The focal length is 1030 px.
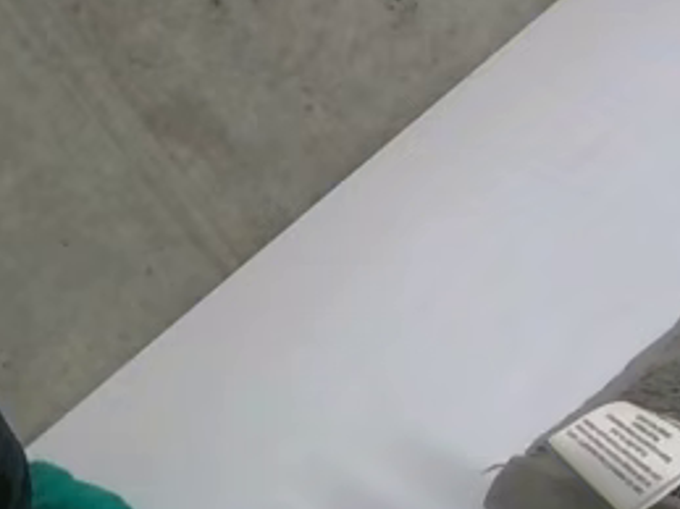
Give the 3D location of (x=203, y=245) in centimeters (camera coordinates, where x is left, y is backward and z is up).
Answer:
(9.3, -69.9, 0.7)

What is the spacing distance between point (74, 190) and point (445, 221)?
260mm

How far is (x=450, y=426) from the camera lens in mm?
371

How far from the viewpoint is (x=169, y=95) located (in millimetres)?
679

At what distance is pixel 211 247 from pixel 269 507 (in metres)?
0.325

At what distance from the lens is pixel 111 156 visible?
2.194ft

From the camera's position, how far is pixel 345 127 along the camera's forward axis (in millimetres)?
730

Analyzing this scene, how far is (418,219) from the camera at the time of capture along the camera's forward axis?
1.854 feet

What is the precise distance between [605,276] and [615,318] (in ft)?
0.100

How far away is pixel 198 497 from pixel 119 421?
162 millimetres

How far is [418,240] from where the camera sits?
1.766ft

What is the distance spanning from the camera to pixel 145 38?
669 mm

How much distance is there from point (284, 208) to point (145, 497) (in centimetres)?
28.6

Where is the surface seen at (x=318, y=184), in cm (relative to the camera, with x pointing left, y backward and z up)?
(1.5, -72.6, 4.9)

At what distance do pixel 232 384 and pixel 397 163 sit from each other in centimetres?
21.8

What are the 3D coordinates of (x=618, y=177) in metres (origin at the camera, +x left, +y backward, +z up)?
(-0.122, -0.455, 0.034)

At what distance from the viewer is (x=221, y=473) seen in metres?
0.450

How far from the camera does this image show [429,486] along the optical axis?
13.69 inches
